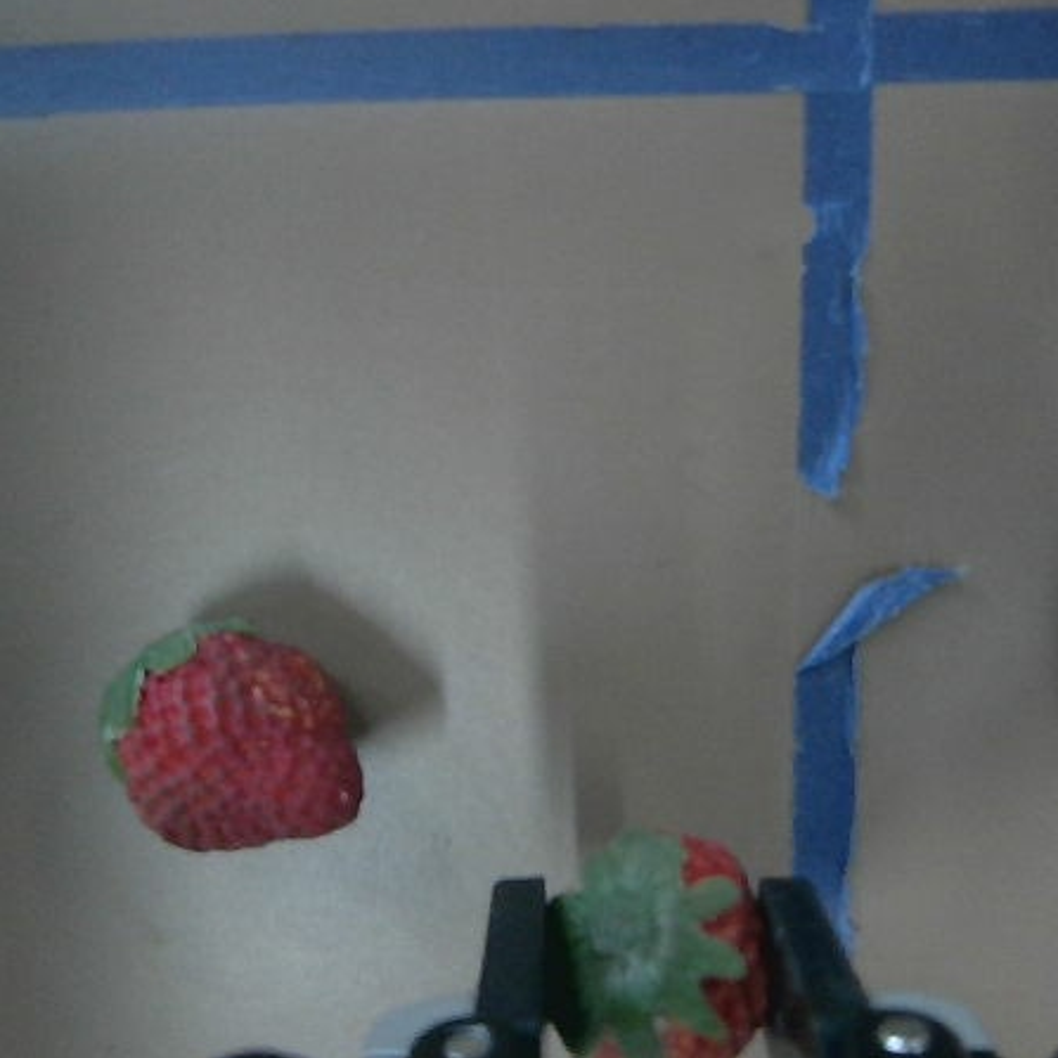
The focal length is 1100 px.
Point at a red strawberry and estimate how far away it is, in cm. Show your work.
Location: (226, 739)
Opposite edges: (114, 769), (342, 707)
Size in pixels = √((342 − 114)² + (769 − 707)²) = 236 px
True size ≈ 3.1 cm
Distance = focal length × true size / size in pixels = 1100 × 3.1 / 236 = 14.4 cm
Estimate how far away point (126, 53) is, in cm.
16.1
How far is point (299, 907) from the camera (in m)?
0.177
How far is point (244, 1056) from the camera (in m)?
0.107
